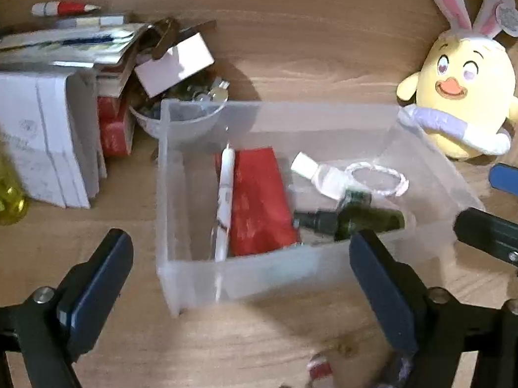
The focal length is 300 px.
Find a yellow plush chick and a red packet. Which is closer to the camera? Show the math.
Yellow plush chick: pixel (463, 88), depth ≈ 30.2 cm
Red packet: pixel (262, 227), depth ≈ 24.4 cm
Depths: 24.4 < 30.2
Answer: red packet
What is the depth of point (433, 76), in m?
0.346
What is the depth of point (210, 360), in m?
0.169
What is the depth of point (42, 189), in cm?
23.9
